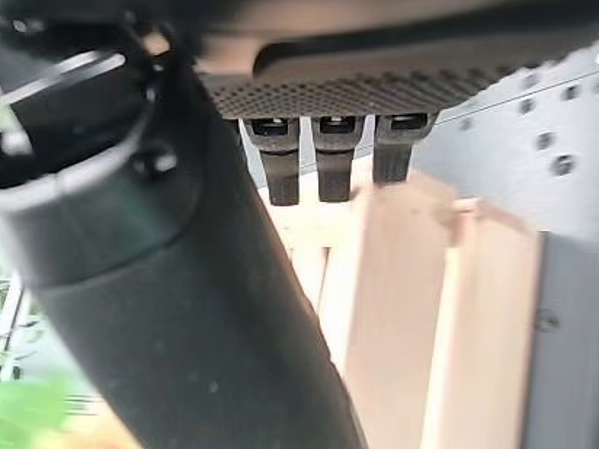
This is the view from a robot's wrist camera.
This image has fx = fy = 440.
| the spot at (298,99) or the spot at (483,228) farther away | the spot at (483,228) |
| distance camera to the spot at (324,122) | 0.14 m |
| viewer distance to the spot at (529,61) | 0.06 m |
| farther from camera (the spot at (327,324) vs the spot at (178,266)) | the spot at (327,324) |
